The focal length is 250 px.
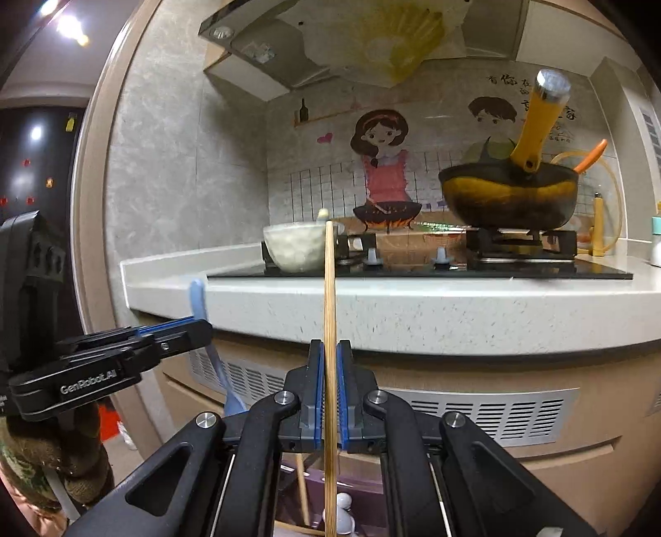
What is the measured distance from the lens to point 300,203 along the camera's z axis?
880mm

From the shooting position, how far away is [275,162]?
896 mm

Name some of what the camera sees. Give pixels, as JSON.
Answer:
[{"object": "black gas hob", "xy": [413, 271]}, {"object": "spoon", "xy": [197, 295]}, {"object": "bamboo chopstick", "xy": [329, 289]}]

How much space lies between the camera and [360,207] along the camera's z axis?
0.794 m

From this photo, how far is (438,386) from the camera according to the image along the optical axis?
220mm

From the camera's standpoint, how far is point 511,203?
296 millimetres

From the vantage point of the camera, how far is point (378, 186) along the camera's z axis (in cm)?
75.7

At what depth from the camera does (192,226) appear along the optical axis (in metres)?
0.627

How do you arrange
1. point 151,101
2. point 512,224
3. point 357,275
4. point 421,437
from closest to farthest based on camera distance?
point 421,437 → point 357,275 → point 512,224 → point 151,101

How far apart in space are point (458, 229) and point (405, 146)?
30.5 centimetres

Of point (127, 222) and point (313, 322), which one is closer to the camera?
point (313, 322)

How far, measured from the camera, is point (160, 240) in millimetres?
534

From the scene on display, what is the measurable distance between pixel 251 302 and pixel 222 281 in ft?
0.382

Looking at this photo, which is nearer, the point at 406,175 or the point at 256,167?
the point at 406,175

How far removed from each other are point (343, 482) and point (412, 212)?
709 millimetres

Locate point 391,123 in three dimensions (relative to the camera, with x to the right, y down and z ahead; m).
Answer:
(0.205, -0.509, 0.692)

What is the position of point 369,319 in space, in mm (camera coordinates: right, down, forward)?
(35, 33, 214)

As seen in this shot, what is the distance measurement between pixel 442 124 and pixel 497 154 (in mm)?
194
